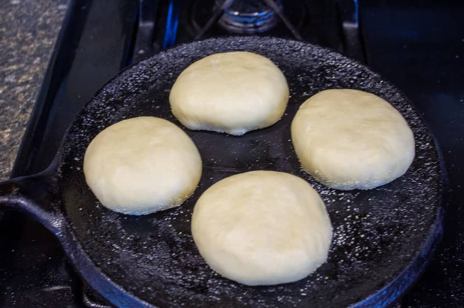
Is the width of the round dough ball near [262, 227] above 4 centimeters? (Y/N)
Y
